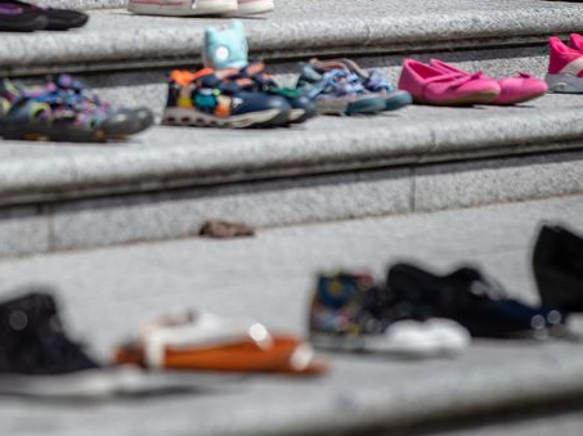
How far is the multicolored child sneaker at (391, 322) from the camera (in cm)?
593.4
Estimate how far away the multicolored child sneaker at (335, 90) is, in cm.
810.2
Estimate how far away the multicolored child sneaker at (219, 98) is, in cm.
773.0
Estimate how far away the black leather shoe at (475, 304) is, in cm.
612.5
